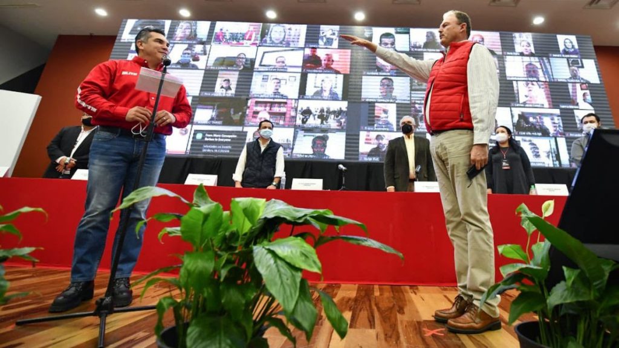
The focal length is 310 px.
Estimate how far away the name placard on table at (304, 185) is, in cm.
252.7
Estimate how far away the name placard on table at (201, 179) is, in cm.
266.4
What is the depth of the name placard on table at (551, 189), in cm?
244.1
